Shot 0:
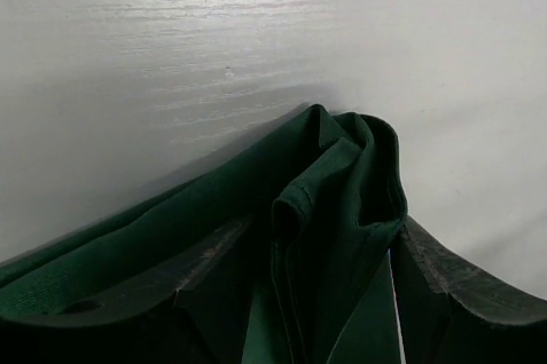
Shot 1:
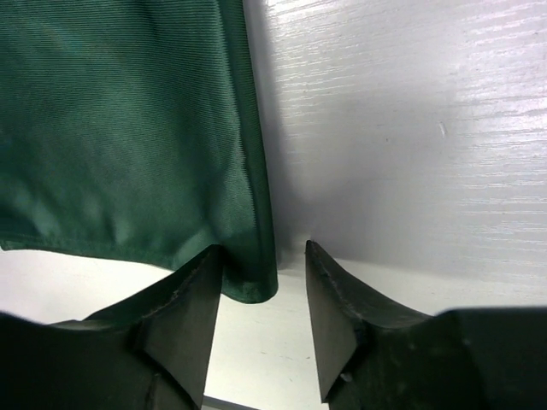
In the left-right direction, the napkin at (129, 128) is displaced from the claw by 5.8 centimetres to the left.
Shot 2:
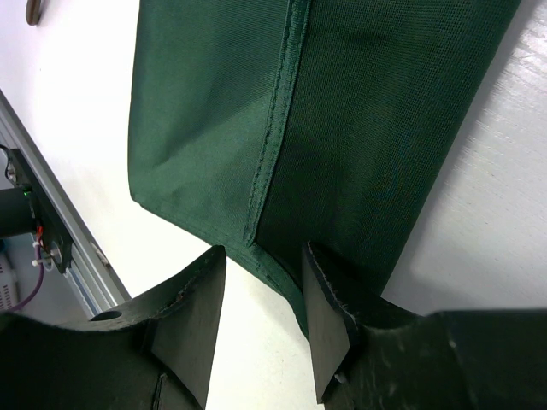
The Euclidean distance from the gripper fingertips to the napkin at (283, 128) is 5.3 centimetres.
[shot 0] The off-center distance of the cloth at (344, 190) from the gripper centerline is 0.7 centimetres to the right.
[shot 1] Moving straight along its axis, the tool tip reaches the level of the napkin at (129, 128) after 3.9 centimetres.
